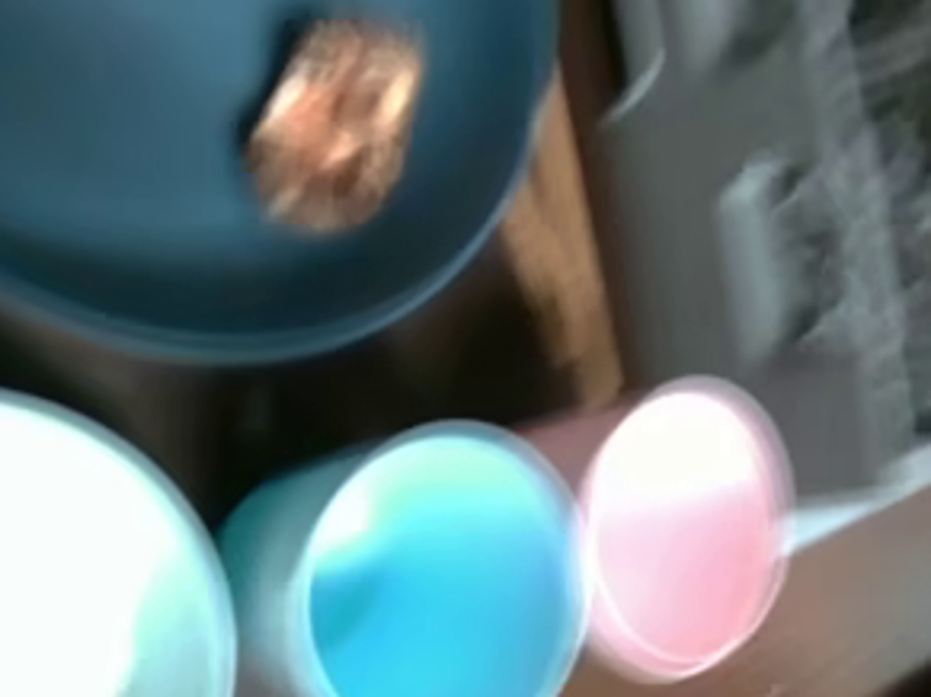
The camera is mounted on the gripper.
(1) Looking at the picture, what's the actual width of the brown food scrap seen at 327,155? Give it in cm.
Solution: 3.8
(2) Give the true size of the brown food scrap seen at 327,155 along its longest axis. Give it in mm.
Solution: 59
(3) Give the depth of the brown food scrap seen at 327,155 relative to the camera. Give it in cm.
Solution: 28.6
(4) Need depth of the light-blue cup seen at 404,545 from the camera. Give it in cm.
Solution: 30.1
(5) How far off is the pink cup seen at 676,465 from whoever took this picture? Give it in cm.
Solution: 27.7
